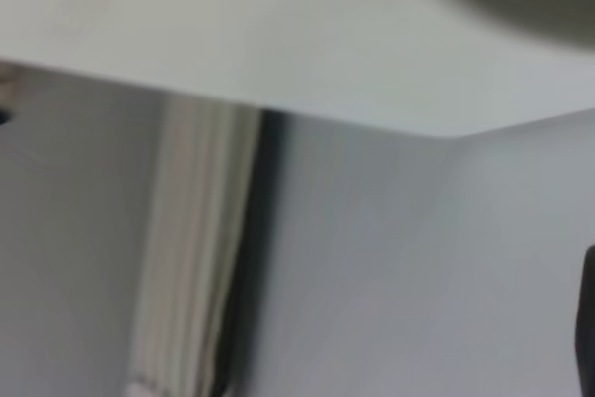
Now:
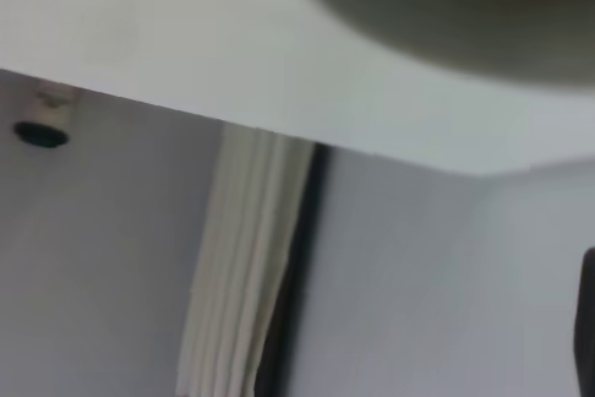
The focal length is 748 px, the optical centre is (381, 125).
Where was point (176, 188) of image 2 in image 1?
[124, 165]
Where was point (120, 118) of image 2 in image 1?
[62, 94]
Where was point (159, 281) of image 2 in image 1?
[109, 260]
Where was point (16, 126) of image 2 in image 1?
out of view
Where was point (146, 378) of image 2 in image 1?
[98, 359]
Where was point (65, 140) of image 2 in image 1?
[6, 119]
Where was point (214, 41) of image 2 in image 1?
[184, 14]
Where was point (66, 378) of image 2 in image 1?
[15, 362]
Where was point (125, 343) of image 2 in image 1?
[75, 325]
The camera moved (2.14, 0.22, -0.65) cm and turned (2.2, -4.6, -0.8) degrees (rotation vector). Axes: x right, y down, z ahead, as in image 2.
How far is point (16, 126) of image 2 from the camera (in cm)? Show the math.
In image 1: out of view, so can't triangulate
Depth ≈ 107.0 cm
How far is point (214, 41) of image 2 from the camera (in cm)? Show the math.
In image 1: (184, 14)
Lens distortion: small
Without the rotation = (184, 14) rotated by (-2.2, 4.6, 0.8) degrees = (249, 43)
Shift in x = 249 - 214 = 35 px
Pixels from centre = 249 - 381 = -132 px
Depth = (focal length × move right - pixels from centre × move ahead) / shift = (748 × 2.14 - (-132) × (-0.65)) / 35 = (1600.72 - 85.8) / 35 = 1514.92 / 35 = 43.3 cm
